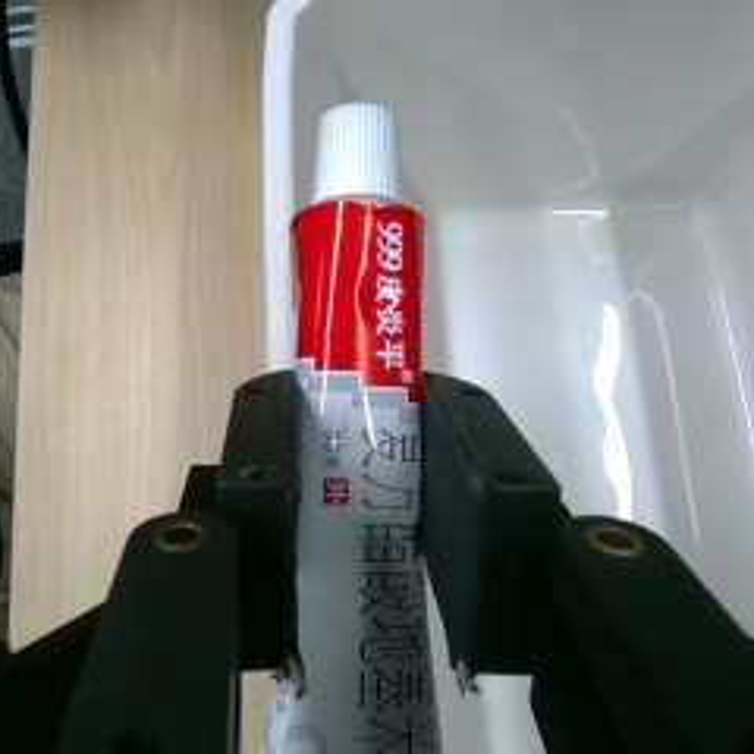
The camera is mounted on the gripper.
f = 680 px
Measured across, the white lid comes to 1.1 centimeters.
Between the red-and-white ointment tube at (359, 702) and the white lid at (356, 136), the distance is 7.1 centimeters.
